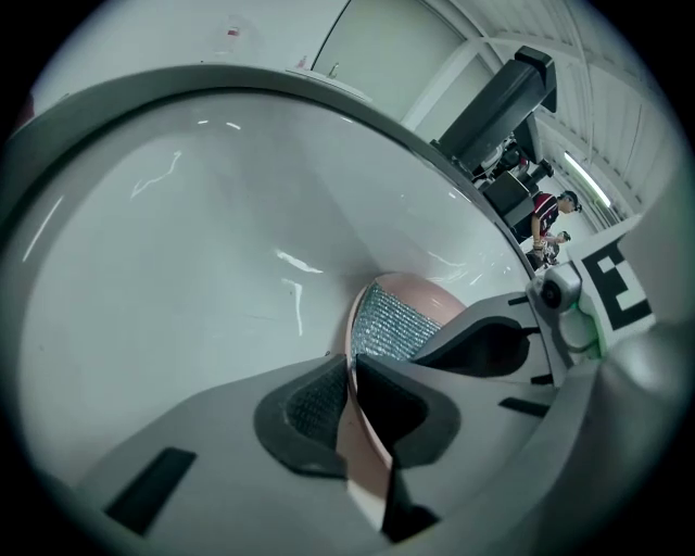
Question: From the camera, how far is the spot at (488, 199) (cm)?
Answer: The camera depth at the spot at (488, 199) is 22.5 cm.

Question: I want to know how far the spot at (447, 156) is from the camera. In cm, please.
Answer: The picture puts the spot at (447, 156) at a depth of 13.0 cm.

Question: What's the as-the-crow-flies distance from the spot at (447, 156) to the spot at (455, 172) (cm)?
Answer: Taking depth into account, the spot at (447, 156) and the spot at (455, 172) are 2.5 cm apart.

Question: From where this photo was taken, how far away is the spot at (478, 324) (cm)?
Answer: The distance from the camera to the spot at (478, 324) comes out to 11.1 cm.

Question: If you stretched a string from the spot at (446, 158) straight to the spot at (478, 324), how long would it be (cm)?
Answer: Taking depth into account, the spot at (446, 158) and the spot at (478, 324) are 15.8 cm apart.

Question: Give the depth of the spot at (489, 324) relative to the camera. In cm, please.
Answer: The camera is separated from the spot at (489, 324) by 10.5 cm.

